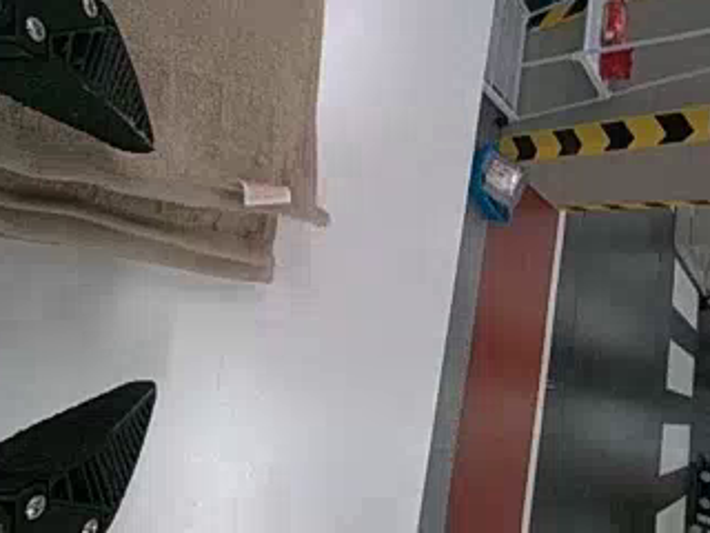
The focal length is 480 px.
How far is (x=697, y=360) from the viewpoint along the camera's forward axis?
23.601 feet

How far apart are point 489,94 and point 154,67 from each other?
2.037m

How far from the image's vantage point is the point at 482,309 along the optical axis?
2240 millimetres

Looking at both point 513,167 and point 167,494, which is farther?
point 513,167

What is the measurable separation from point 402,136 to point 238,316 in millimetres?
191

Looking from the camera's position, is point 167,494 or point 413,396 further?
point 413,396

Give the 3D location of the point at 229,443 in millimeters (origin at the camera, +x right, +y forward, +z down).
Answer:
(-69, 263, 97)

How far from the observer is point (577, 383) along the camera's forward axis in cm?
329.7

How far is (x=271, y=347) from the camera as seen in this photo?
28.3 cm

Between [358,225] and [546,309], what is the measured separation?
108.18 inches

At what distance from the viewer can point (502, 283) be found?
2.388m

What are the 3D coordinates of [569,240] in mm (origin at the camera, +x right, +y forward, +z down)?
(1367, 3103, -164)

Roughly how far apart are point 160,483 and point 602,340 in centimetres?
398.5

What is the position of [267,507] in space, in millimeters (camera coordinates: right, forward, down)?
(-52, 282, 142)

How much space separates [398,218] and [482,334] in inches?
79.03

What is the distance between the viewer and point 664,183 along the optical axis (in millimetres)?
2200

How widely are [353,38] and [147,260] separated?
211 millimetres

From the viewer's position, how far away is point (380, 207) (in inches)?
13.82

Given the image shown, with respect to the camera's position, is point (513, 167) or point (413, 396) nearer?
point (413, 396)

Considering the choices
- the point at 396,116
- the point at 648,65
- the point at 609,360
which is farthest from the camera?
the point at 609,360

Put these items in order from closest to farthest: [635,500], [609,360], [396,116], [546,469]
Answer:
[396,116]
[546,469]
[609,360]
[635,500]

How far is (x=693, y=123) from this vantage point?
1752 mm

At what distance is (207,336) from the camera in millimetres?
253
